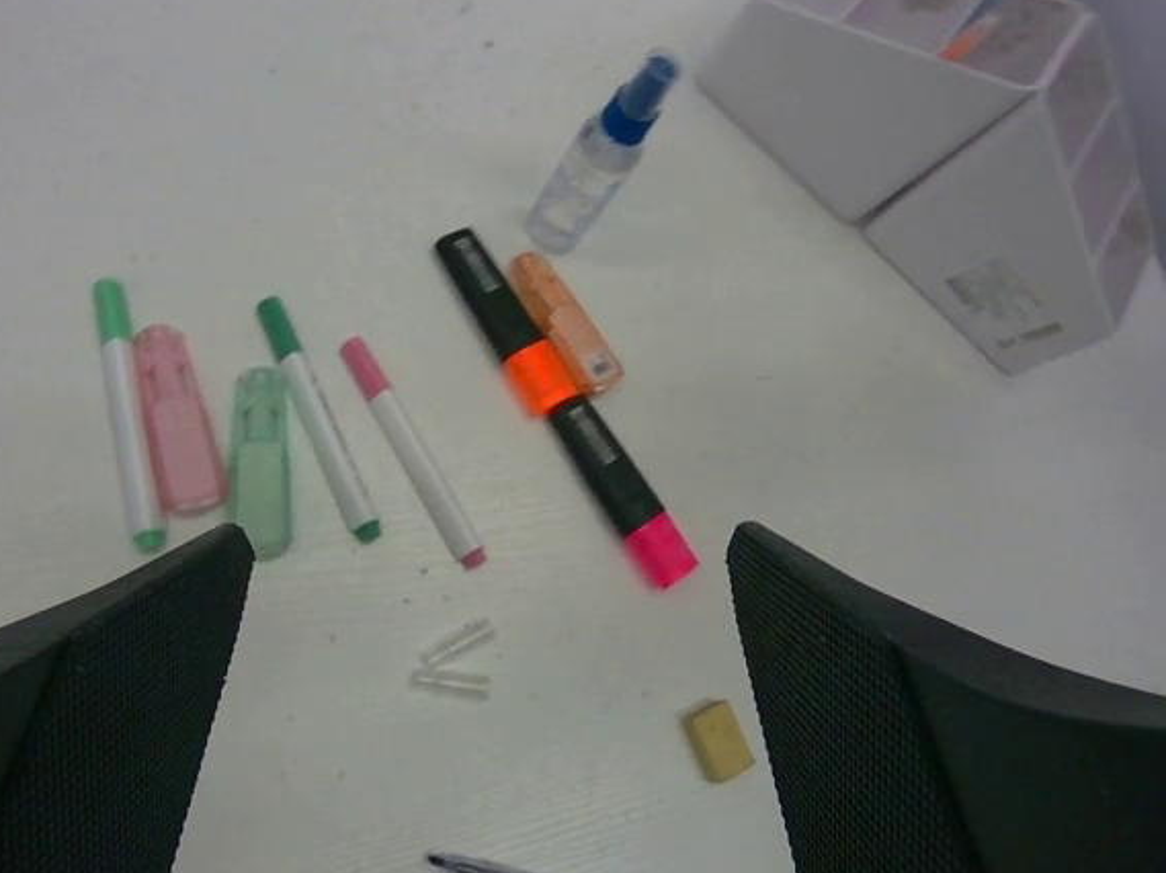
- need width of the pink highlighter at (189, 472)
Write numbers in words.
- one inch
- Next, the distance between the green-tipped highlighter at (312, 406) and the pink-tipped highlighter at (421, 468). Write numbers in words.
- two inches
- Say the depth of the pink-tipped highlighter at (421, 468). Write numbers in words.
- fifteen inches
